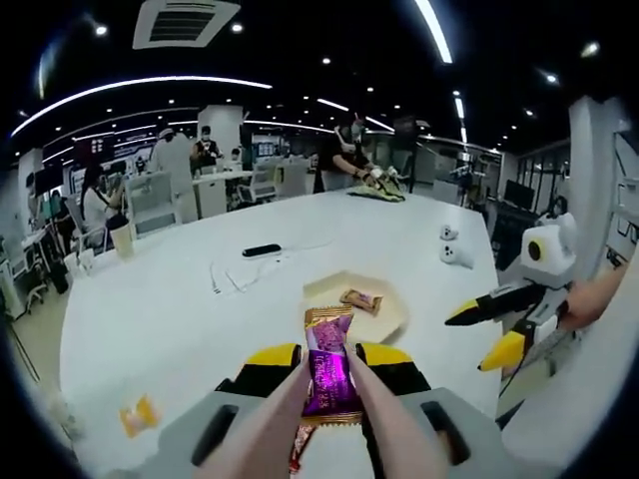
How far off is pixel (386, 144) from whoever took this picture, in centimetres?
It's 474.3 centimetres away.
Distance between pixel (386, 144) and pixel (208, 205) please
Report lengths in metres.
4.359 metres or so.
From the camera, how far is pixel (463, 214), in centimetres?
Looks like 132.9 centimetres.
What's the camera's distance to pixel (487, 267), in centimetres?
Maybe 58.6 centimetres.
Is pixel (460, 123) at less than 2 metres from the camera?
No
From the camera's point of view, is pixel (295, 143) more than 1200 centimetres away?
No
